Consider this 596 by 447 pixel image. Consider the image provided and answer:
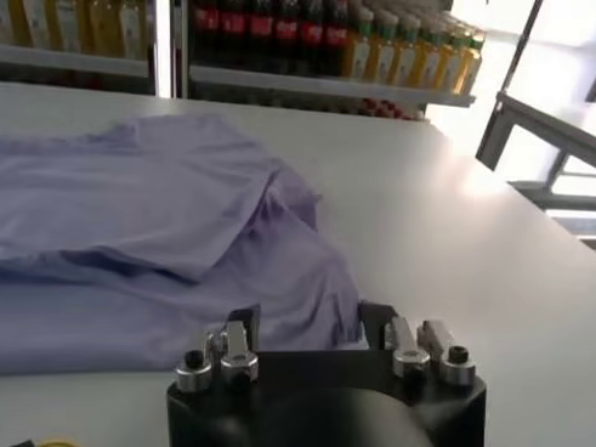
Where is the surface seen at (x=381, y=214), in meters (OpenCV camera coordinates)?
(0.088, -0.010, 0.424)

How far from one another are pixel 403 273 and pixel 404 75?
101.8 centimetres

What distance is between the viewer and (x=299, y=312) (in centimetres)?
27.8

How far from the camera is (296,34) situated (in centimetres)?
111.1

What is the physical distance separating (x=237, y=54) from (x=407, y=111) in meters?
0.665

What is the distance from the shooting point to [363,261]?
0.350 metres

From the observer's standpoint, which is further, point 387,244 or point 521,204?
point 521,204

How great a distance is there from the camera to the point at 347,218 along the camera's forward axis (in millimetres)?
409

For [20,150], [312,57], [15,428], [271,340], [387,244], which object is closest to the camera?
[15,428]

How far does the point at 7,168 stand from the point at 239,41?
0.847 metres

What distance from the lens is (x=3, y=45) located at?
992 mm

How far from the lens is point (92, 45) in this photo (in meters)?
1.052

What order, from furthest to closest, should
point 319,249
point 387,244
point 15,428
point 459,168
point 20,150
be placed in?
point 459,168
point 20,150
point 387,244
point 319,249
point 15,428

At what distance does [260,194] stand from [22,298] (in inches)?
7.82

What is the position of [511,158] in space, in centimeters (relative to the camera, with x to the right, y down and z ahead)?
(120.8, -36.7, 225.3)

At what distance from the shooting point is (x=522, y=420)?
0.238 metres

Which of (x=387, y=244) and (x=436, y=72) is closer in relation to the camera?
(x=387, y=244)

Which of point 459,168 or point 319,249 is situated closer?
point 319,249

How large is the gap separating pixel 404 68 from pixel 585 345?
1056 mm

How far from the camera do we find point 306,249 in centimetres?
32.7

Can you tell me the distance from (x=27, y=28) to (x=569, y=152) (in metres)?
1.335

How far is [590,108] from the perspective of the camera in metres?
1.090

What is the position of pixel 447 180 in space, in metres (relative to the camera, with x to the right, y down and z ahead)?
(0.197, -0.057, 0.528)
